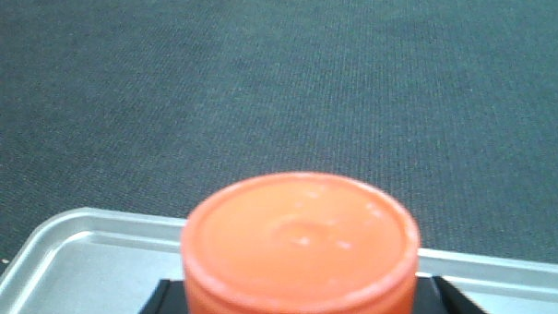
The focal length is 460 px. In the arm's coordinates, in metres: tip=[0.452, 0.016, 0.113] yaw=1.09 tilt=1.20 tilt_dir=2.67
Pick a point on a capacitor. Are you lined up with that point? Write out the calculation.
Capacitor: at (300, 256)
Spot straight below the gripper: (296, 297)
Offset right in the picture ≈ 0.000 m
Offset up in the picture ≈ -0.019 m (measured in the arm's xy plane; from this camera angle, the point appears above the landing spot)
Picture right, in the arm's axes = (cos(yaw), sin(yaw)) = (cos(1.09), sin(1.09)) = (0.462, 0.887)
Picture up, in the arm's axes = (-sin(yaw), cos(yaw)) = (-0.887, 0.462)
Move = offset right × picture right + offset up × picture up = 0.000 × (0.462, 0.887) + (-0.019) × (-0.887, 0.462) = (0.017, -0.009) m
New position = tip + move = (0.452, 0.016) + (0.017, -0.009) = (0.469, 0.007) m
Length of the move = √(0.017² + (-0.009)²) = 0.019 m
Lined up (within 0.02 m)? 0.019 < 0.02, so yes
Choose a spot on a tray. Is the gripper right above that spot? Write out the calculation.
Tray: at (84, 273)
Spot straight below the gripper: (296, 297)
Offset right in the picture ≈ -0.078 m
Offset up in the picture ≈ 0.036 m
Picture right, in the arm's axes = (cos(yaw), sin(yaw)) = (cos(1.09), sin(1.09)) = (0.462, 0.887)
Picture up, in the arm's axes = (-sin(yaw), cos(yaw)) = (-0.887, 0.462)
Move = offset right × picture right + offset up × picture up = -0.078 × (0.462, 0.887) + 0.036 × (-0.887, 0.462) = (-0.068, -0.053) m
New position = tip + move = (0.452, 0.016) + (-0.068, -0.053) = (0.384, -0.037) m
Length of the move = √((-0.068)² + (-0.053)²) = 0.086 m
Lined up (within 0.02 m)? 0.086 ≥ 0.02, so no
